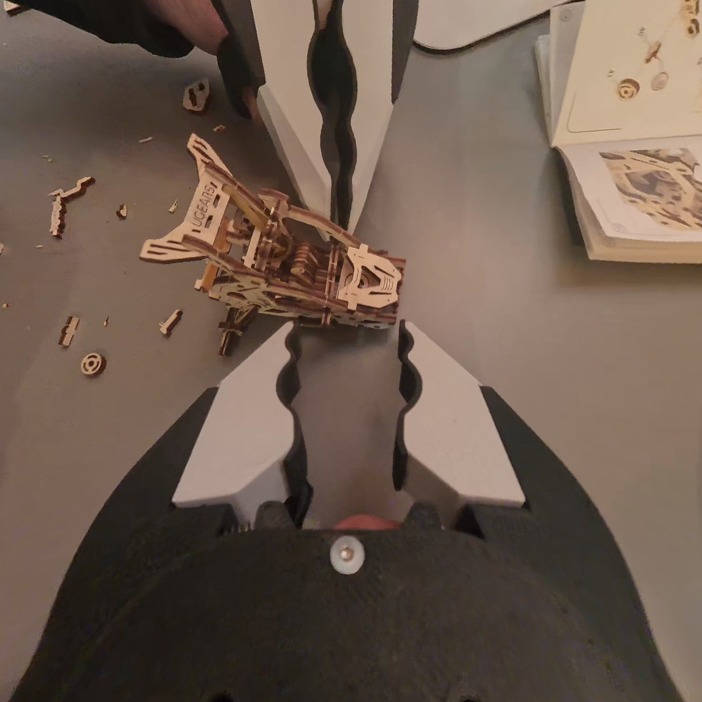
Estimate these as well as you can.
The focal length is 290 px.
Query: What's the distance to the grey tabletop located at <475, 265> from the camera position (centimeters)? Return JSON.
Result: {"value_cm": 16.8}
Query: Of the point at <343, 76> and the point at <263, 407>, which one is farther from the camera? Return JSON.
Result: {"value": "point at <343, 76>"}
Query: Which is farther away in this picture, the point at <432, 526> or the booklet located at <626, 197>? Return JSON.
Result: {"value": "booklet located at <626, 197>"}
